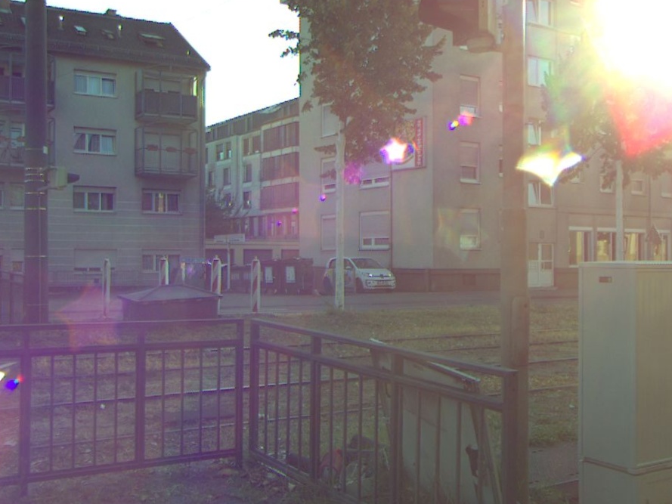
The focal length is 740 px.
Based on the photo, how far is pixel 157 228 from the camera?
3967 cm

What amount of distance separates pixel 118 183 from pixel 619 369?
36907 mm

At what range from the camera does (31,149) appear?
39.5ft

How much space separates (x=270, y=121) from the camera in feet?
257

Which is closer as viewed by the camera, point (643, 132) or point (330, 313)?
point (330, 313)

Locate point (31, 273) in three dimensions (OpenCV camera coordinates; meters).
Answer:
(-5.15, 0.34, 12.01)

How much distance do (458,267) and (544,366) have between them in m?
22.4

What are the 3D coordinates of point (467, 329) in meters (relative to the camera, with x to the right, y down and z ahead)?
(2.34, 1.37, 14.19)

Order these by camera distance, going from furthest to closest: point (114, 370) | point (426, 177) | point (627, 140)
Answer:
point (426, 177)
point (627, 140)
point (114, 370)

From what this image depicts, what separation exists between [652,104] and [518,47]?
18.2 metres

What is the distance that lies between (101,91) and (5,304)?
2911 cm

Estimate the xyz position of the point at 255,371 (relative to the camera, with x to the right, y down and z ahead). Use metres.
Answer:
(-1.00, 1.38, 8.95)

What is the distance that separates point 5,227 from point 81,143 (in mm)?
5892

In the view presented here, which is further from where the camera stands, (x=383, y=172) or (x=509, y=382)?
(x=383, y=172)

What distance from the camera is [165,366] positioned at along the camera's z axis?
8993 millimetres

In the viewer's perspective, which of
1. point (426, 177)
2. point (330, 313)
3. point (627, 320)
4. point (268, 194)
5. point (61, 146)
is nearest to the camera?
point (627, 320)

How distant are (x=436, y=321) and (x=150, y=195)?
27.6 metres

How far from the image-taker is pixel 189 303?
1299 cm

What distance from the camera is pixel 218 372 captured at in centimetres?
888

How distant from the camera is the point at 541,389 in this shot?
8197 mm

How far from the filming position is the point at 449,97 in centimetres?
3204

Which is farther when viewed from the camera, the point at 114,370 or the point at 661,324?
the point at 114,370

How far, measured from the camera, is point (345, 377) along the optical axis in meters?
8.61
